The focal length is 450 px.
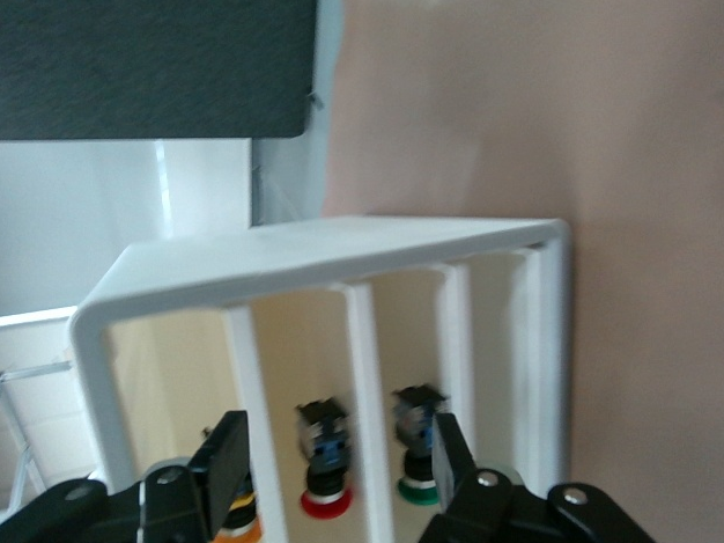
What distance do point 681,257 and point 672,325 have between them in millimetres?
40

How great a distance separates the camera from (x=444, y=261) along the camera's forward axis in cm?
26.9

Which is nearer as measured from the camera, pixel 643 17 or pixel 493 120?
pixel 643 17

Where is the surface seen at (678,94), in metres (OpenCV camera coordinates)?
(0.167, -0.094, 0.235)

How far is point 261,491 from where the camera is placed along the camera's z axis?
0.862ft

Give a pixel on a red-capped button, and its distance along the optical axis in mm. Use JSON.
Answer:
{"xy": [322, 500], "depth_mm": 323}

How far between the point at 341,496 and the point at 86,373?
210mm

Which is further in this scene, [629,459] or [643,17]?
[629,459]

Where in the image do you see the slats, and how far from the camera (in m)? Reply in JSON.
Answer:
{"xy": [364, 378], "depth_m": 0.265}

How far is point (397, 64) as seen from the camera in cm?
48.1

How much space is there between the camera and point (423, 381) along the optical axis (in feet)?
1.101

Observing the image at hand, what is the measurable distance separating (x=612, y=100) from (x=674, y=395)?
0.178 meters

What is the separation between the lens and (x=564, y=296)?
1.025 feet

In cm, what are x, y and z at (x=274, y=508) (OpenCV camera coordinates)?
(-5.3, 14.3, 26.8)

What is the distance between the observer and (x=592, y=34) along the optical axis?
0.899 ft

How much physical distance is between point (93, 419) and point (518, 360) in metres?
0.276

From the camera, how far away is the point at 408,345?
13.18 inches

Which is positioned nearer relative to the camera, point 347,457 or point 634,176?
point 634,176

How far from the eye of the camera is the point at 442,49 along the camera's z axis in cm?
40.8
